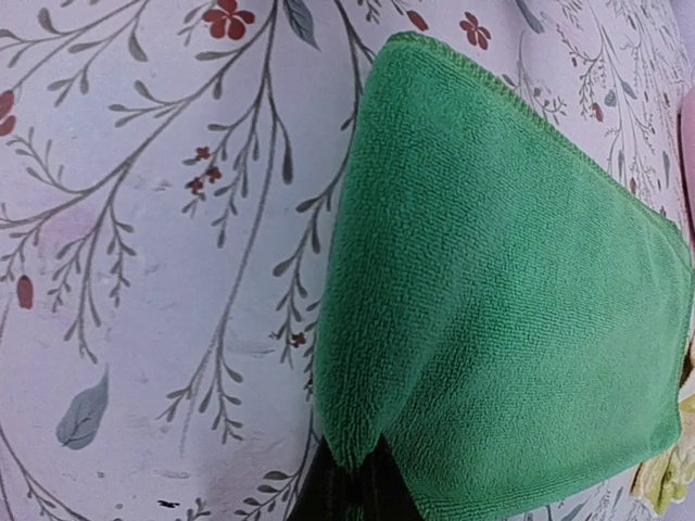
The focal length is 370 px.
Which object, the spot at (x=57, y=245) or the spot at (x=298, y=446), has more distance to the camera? The spot at (x=298, y=446)
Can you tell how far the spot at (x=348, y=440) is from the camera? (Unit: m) ~0.082 metres
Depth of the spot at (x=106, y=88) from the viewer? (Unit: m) ~0.075 metres
